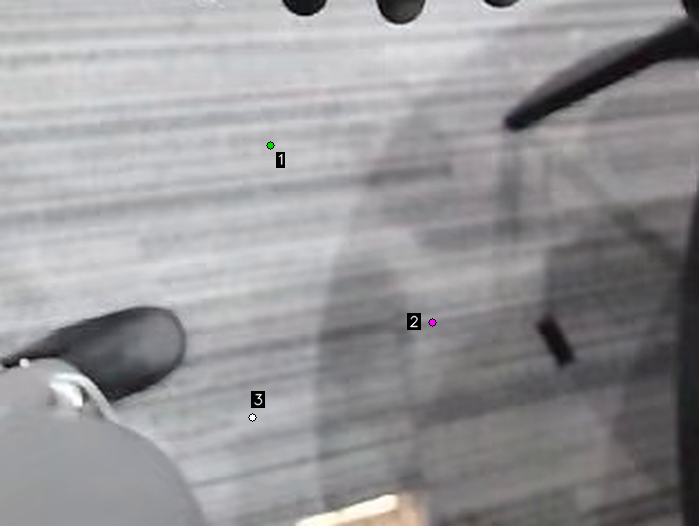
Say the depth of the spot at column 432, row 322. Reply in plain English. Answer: About 60.5 cm.
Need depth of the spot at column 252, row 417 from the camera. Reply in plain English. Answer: Approximately 56.6 cm.
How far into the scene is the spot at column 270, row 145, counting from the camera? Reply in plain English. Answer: The camera is 58.4 cm from the spot at column 270, row 145.
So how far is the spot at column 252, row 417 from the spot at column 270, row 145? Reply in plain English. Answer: 22.6 cm
